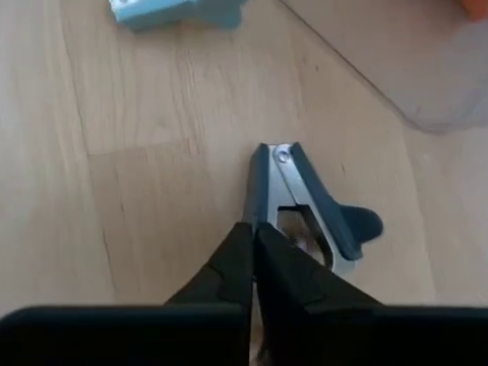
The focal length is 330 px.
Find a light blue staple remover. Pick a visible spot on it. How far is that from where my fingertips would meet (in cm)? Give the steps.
Where the fingertips would meet: pixel (255, 239), depth ~ 10.9 cm
Light blue staple remover: pixel (141, 14), depth ~ 13.1 cm
Forward = object depth - fingertip depth = 13.1 - 10.9 = 2.2 cm
Right of the fingertips ~ -4.3 cm
Down from the fingertips ~ -8.6 cm
Distance = sqrt(forward**2 + right**2 + down**2) = sqrt(2.2**2 + (-4.3)**2 + (-8.6)**2) = 9.9 cm
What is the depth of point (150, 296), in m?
0.135
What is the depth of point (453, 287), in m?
0.158
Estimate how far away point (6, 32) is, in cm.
12.8
